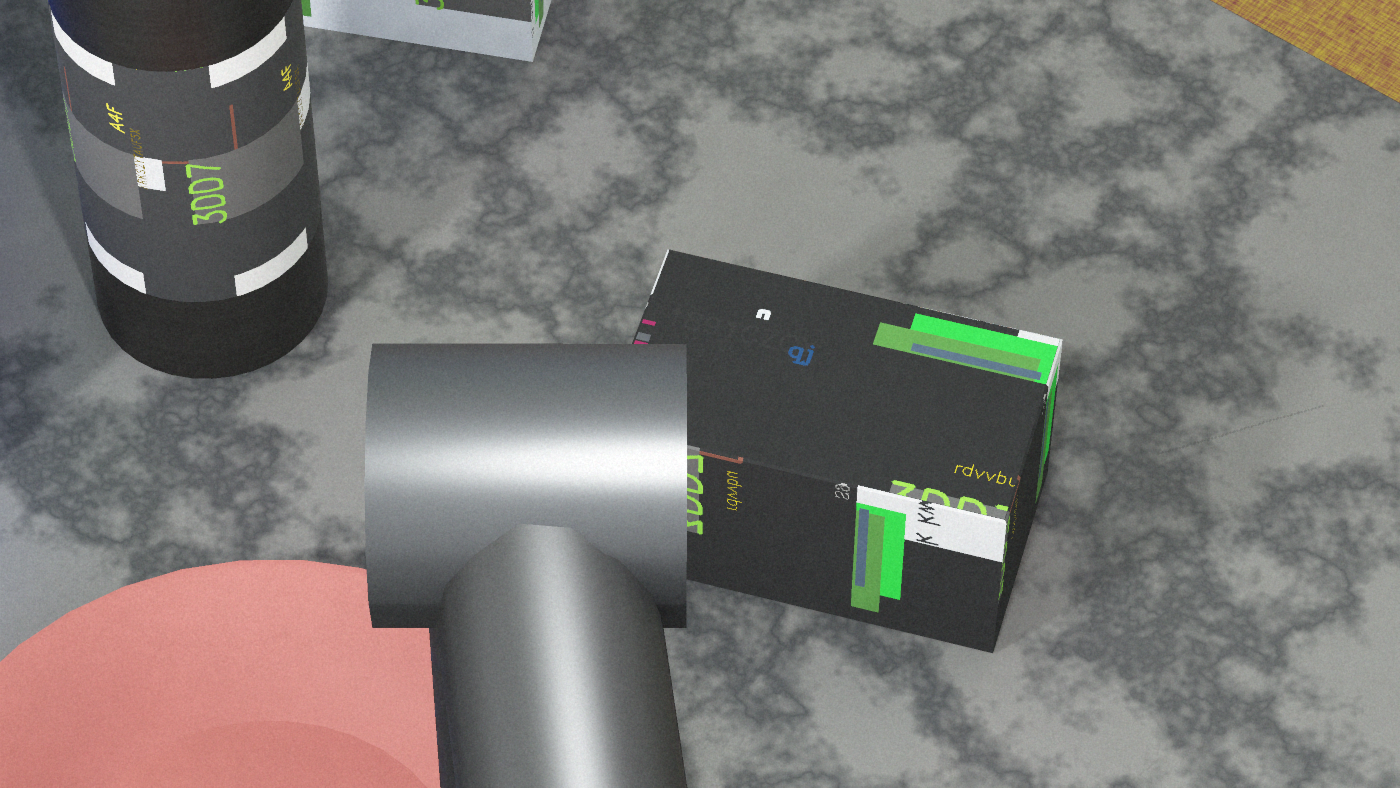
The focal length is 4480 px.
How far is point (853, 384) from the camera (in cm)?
136.2
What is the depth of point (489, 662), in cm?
88.2
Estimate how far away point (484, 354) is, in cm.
90.7
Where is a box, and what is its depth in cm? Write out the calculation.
Location: (856, 447)
Edge pixels: (794, 604), (865, 295)
Size in the image = sqrt((865 - 794)^2 + (604 - 295)^2) = 317 px
Physical size: about 9.9 cm
Distance from the camera = focal length * physical size / size in the image = 4480 * 9.9 / 317 = 139.9 cm
